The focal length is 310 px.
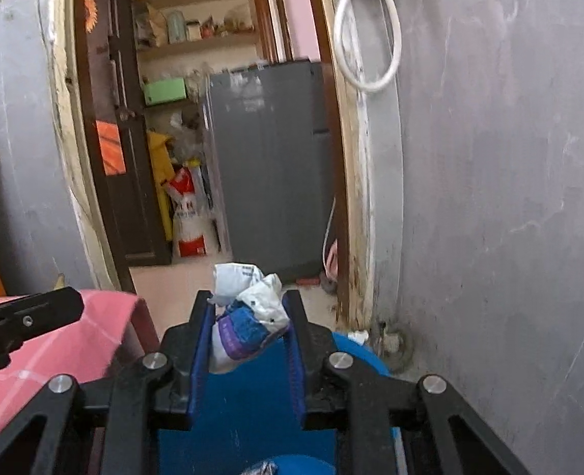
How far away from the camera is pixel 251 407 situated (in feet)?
1.309

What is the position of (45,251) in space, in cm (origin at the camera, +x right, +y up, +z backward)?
(-63.8, -4.5, -63.2)

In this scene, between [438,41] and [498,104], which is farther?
[438,41]

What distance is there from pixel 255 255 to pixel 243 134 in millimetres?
450

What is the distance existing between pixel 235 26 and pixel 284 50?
0.403m

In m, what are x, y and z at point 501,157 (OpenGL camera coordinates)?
(0.376, 0.132, -0.449)

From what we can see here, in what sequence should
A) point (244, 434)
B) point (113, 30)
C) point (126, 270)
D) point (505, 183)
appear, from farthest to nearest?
point (113, 30)
point (126, 270)
point (505, 183)
point (244, 434)

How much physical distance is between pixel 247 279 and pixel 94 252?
2.458ft

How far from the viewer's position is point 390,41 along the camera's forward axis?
659 mm

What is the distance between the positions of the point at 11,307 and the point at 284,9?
192.0 centimetres

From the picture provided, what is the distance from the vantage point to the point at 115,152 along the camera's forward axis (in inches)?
51.31

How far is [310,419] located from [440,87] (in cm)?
68.1

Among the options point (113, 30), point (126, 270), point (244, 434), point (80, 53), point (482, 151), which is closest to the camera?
point (244, 434)

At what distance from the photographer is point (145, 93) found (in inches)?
58.59

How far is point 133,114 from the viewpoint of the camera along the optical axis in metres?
1.270

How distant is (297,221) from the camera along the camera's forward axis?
118.6 centimetres

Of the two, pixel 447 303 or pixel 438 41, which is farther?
pixel 447 303

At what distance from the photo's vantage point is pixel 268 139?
41.56 inches

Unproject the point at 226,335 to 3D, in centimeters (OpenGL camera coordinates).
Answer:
(-2.0, -3.1, -9.3)

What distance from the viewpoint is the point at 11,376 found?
16.5 cm

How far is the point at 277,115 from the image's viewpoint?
1040 mm

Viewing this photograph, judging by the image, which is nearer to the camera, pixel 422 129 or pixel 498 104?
pixel 498 104

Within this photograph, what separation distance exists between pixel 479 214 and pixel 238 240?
0.832 m
